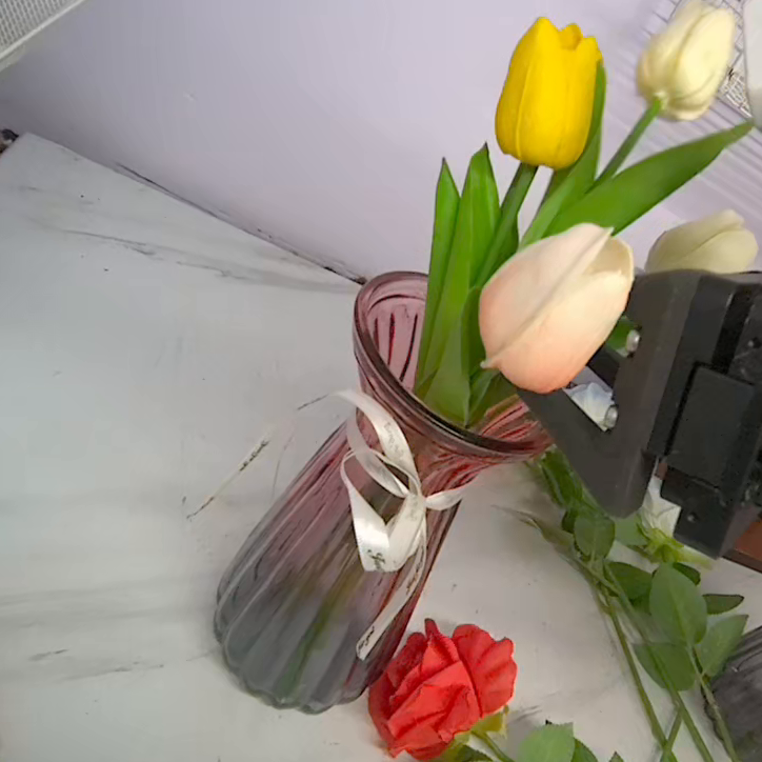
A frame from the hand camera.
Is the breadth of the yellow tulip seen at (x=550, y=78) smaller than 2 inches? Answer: yes
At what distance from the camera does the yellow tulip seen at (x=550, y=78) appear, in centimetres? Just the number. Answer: 24.4
